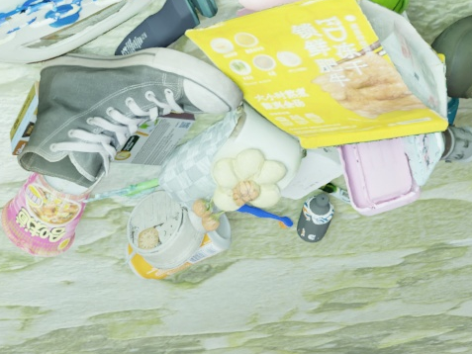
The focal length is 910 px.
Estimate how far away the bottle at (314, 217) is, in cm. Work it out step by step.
Edges: (324, 192), (307, 241)
Physical size ≈ 7.8 cm
Size in pixels = sqrt((324 - 307)^2 + (241 - 192)^2) = 52 px
Distance = focal length * physical size / size in pixels = 910 * 7.8 / 52 = 136.5 cm
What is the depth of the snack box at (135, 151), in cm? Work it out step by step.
Edges: (16, 118), (176, 147)
Physical size ≈ 18.5 cm
Size in pixels = sqrt((176 - 16)^2 + (147 - 118)^2) = 163 px
Distance = focal length * physical size / size in pixels = 910 * 18.5 / 163 = 103.3 cm
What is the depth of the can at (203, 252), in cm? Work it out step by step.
Edges: (129, 266), (230, 234)
Physical size ≈ 15.1 cm
Size in pixels = sqrt((230 - 129)^2 + (266 - 234)^2) = 106 px
Distance = focal length * physical size / size in pixels = 910 * 15.1 / 106 = 129.6 cm
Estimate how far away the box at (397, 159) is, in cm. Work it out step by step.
Edges: (398, 13), (373, 215)
Physical size ≈ 21.9 cm
Size in pixels = sqrt((398 - 373)^2 + (215 - 13)^2) = 204 px
Distance = focal length * physical size / size in pixels = 910 * 21.9 / 204 = 97.7 cm
